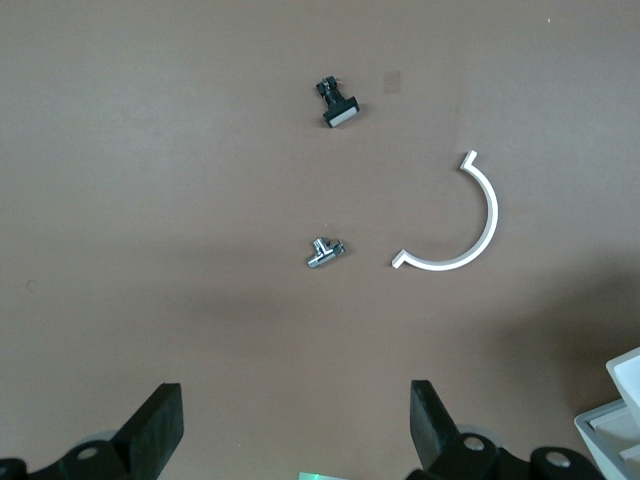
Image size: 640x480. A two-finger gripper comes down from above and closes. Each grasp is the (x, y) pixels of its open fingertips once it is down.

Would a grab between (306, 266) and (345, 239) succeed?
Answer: Yes

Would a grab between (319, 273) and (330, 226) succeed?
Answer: No

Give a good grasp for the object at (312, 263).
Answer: [[313, 231], [333, 265]]

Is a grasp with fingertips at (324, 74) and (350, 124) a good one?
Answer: Yes

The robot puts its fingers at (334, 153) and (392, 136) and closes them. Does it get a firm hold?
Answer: No

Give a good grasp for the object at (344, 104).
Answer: [[315, 117], [359, 91]]

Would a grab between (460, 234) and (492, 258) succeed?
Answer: Yes

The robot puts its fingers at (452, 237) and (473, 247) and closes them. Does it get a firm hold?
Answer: No

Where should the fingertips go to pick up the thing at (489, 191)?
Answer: [[470, 235], [489, 248]]

